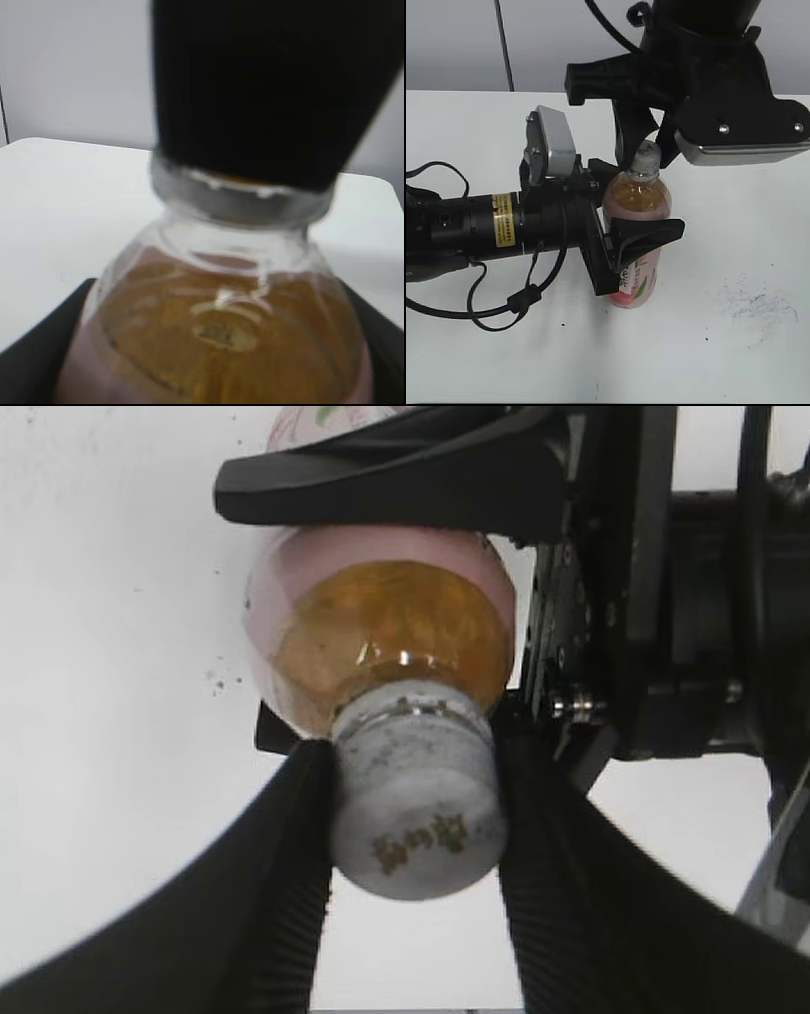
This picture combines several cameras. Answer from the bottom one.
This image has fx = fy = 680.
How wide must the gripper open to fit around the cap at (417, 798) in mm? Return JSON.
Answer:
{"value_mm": 25}
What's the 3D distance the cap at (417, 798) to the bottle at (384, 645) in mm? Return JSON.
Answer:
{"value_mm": 35}
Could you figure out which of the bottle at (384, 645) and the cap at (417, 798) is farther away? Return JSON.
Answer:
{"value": "bottle"}
